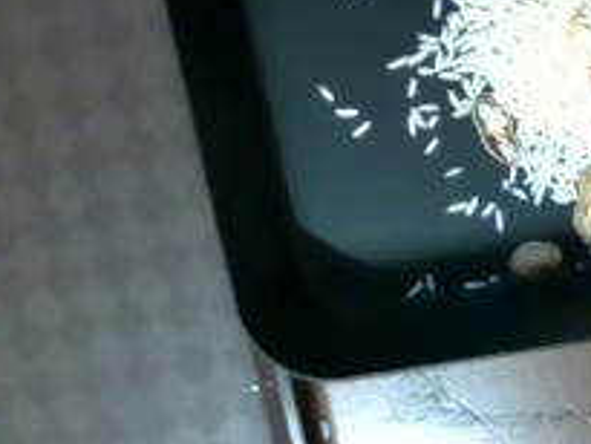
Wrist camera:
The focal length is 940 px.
closer: the spot at (185, 393) or the spot at (405, 350) ... The spot at (405, 350).
closer: the spot at (503, 350) or the spot at (113, 148) ... The spot at (503, 350).
closer: the spot at (136, 416) or the spot at (468, 30) ... The spot at (468, 30).
range to the spot at (220, 171) ... 10.6 inches.
